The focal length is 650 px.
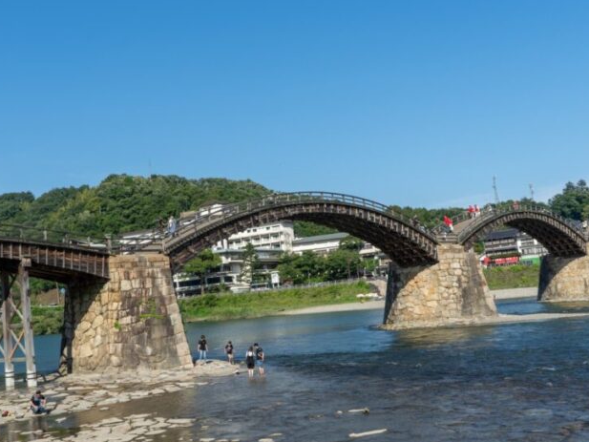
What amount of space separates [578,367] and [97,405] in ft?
74.1

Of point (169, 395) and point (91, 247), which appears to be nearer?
point (169, 395)

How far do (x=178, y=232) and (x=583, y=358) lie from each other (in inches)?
975

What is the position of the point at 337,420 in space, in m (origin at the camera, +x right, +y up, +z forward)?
(1.43, -6.81, 22.55)

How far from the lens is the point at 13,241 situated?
113ft

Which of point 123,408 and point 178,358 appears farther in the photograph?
point 178,358

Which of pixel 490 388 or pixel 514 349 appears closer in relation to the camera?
pixel 490 388

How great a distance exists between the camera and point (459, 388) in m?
28.1

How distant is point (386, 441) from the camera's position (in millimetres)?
19188

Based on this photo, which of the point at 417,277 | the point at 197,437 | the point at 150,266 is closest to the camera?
the point at 197,437

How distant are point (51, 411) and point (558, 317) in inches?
1966

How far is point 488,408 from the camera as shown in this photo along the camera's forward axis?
77.2ft

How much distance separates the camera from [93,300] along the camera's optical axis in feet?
125

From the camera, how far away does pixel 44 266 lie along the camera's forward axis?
3642 cm

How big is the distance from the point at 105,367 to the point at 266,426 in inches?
687

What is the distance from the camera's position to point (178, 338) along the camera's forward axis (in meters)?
38.4

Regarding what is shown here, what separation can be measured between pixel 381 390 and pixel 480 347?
17.0 meters

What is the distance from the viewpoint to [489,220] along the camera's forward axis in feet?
230

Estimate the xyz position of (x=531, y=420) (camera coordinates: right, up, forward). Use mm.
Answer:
(7360, -6234, 21117)

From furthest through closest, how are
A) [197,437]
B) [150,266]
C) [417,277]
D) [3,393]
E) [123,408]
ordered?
[417,277]
[150,266]
[3,393]
[123,408]
[197,437]

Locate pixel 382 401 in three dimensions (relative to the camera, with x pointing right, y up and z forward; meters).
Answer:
(3.39, -7.04, 25.91)

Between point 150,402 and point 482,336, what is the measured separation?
30.5 meters

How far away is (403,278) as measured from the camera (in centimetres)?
6833
